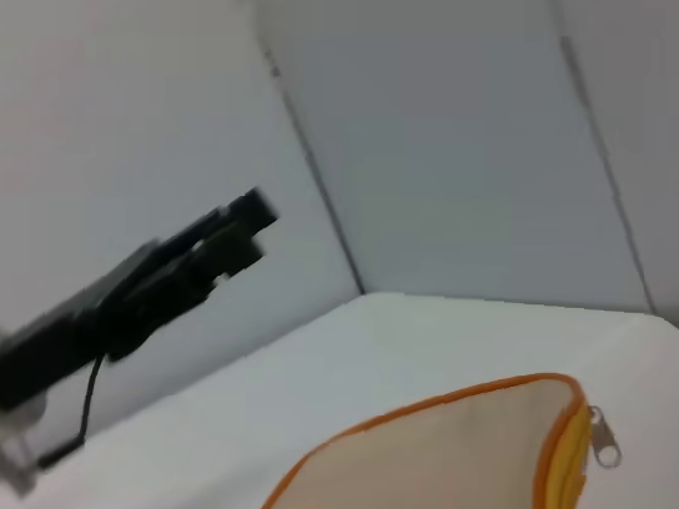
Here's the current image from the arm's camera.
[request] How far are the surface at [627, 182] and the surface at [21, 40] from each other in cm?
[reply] 56.7cm
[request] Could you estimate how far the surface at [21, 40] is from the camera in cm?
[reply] 73.4cm
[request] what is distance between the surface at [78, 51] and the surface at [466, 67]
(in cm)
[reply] 39.5cm
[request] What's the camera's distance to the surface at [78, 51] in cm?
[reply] 75.9cm
